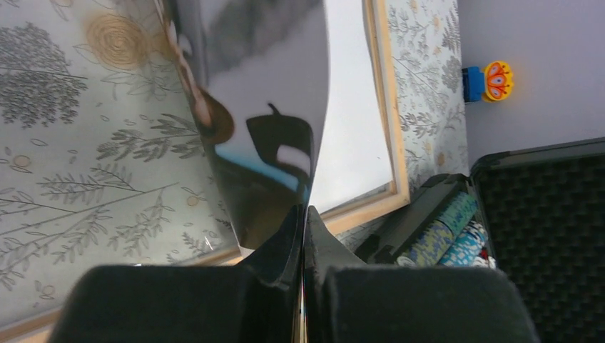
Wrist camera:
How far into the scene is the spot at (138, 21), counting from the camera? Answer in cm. 22.6 cm
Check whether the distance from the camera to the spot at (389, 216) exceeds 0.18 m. yes
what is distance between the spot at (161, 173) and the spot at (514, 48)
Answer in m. 0.575 m
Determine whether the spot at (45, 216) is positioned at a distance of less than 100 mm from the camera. no
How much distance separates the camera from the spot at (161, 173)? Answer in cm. 23.6 cm
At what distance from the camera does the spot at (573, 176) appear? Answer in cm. 35.8 cm
